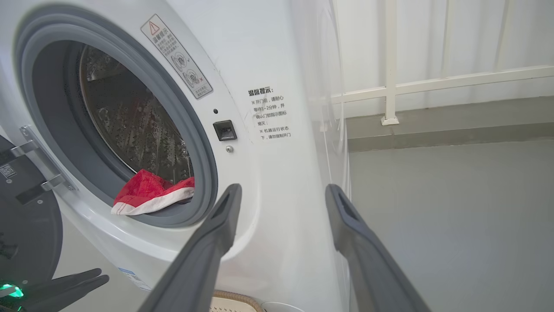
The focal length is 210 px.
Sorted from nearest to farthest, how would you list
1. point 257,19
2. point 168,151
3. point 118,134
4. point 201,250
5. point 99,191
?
point 201,250 < point 257,19 < point 99,191 < point 118,134 < point 168,151

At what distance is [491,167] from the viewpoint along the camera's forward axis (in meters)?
0.68

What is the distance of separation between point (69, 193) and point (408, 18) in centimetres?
110.6

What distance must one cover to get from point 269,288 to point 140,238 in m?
0.28

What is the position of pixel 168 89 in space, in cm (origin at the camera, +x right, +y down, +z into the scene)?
(-11.0, -6.8, 21.0)

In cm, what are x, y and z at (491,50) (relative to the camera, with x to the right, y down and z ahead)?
(77.5, -38.9, 71.6)

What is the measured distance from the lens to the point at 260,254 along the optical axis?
11.15 inches

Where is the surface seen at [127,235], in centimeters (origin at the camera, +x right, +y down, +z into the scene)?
(-30.2, 15.6, 41.8)

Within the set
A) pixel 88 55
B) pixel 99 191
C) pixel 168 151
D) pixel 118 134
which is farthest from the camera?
pixel 168 151

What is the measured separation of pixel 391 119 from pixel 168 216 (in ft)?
3.01

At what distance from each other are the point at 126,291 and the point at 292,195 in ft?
2.31

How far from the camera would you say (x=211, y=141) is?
0.23 metres

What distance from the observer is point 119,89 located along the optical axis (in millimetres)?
490

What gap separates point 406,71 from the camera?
0.83 meters

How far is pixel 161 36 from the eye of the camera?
7.23 inches

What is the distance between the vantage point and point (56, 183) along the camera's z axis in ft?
1.20

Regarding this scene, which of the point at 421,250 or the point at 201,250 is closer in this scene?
the point at 201,250

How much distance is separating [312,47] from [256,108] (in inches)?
2.78

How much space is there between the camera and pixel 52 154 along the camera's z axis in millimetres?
351

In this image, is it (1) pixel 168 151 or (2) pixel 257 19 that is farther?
(1) pixel 168 151

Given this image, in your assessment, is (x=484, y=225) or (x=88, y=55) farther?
(x=484, y=225)

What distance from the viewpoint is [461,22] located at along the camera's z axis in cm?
70.3

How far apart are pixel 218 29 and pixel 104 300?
819mm
